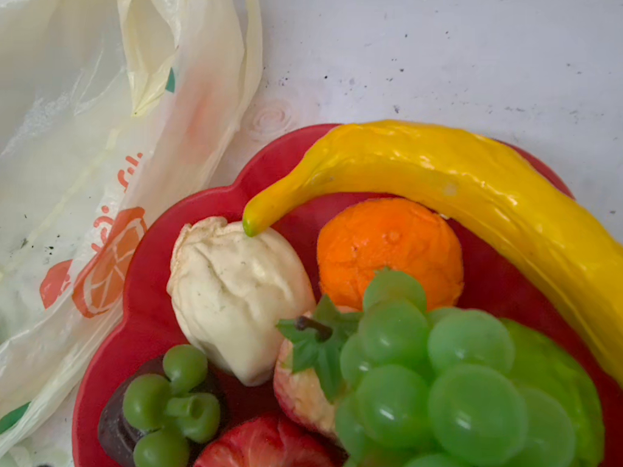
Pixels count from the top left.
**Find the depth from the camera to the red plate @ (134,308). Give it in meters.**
Depth: 0.203 m.

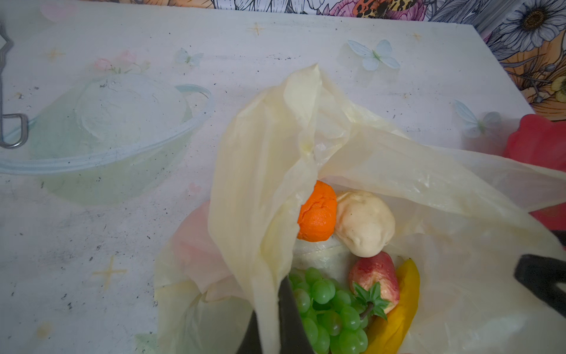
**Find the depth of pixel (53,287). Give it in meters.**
Depth: 0.204 m.

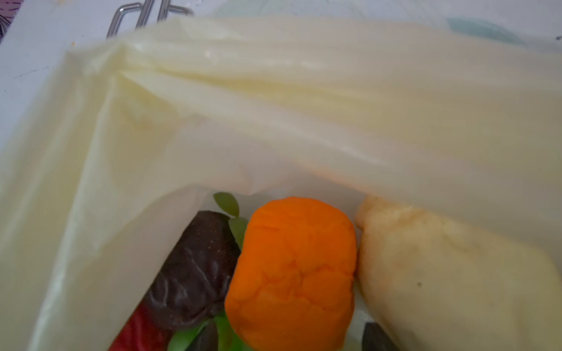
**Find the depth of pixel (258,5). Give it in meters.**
Depth: 0.203 m.

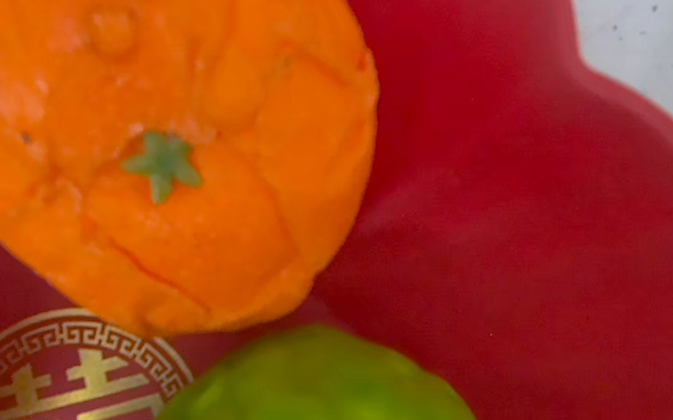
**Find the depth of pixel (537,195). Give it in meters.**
Depth: 0.100 m.

